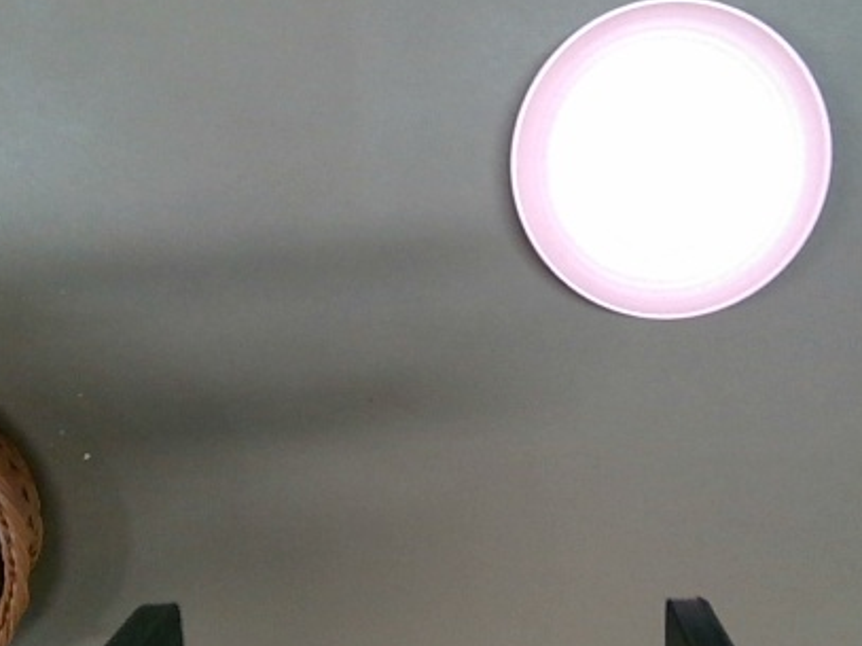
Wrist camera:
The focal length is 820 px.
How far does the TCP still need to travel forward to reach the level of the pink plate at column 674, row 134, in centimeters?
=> approx. 37.3 centimeters
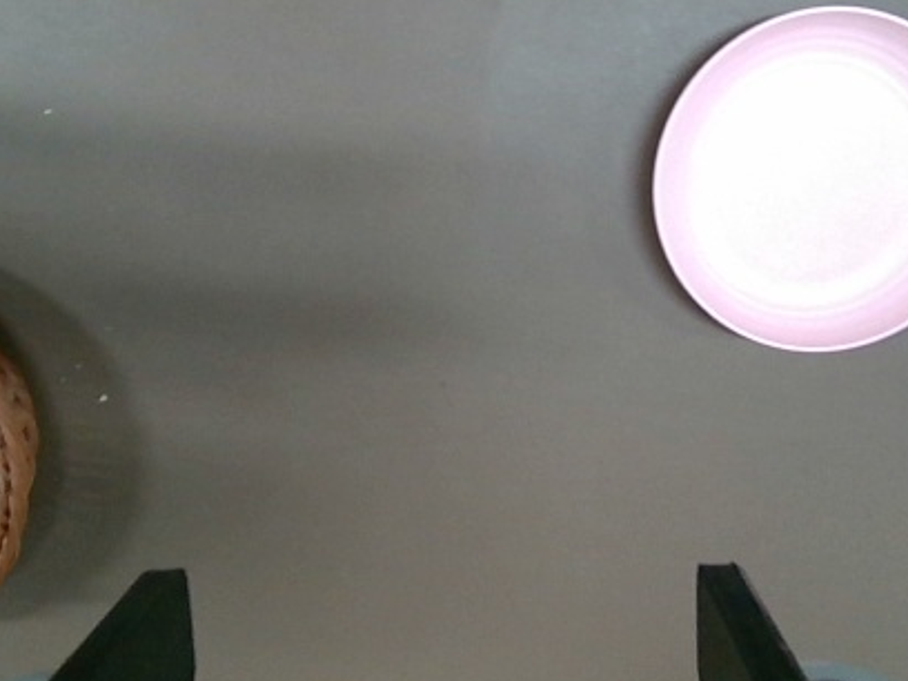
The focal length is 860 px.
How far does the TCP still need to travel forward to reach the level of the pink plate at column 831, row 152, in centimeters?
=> approx. 34.7 centimeters
